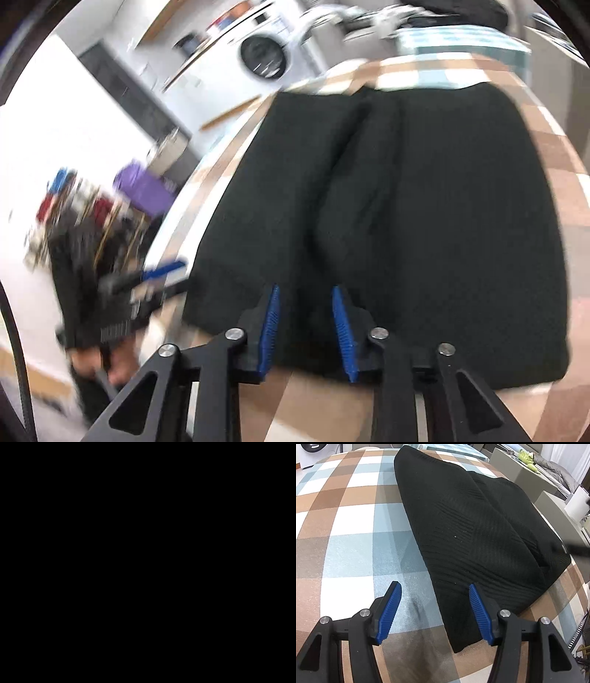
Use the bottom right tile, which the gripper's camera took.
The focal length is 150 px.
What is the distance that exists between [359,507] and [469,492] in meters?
0.202

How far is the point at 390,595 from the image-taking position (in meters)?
0.096

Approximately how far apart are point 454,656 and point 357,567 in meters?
0.159

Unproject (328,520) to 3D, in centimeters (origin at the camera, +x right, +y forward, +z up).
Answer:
(-19.3, 17.9, 6.7)

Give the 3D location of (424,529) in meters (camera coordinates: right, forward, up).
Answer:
(-0.024, 0.177, 0.043)

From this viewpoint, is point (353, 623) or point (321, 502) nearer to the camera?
point (353, 623)

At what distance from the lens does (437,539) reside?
16.7cm

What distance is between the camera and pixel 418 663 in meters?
0.126

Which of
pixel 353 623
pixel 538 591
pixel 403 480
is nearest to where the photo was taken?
pixel 353 623

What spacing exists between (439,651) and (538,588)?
163 millimetres

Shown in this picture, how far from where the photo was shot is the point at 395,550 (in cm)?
18.9

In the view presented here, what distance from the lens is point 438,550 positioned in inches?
6.37

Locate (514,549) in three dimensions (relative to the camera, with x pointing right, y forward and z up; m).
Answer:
(0.102, 0.187, 0.017)

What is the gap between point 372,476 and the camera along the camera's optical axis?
26.9 centimetres

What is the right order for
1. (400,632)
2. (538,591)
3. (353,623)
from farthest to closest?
(538,591) > (400,632) > (353,623)

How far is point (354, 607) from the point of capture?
13.6cm

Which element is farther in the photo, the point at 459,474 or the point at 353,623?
the point at 459,474

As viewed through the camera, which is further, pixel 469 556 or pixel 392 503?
pixel 392 503

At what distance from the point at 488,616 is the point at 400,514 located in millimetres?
211

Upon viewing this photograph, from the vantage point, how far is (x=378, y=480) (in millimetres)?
267

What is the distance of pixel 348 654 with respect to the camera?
0.106 meters

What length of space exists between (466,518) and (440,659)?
0.602ft

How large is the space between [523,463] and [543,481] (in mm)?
190
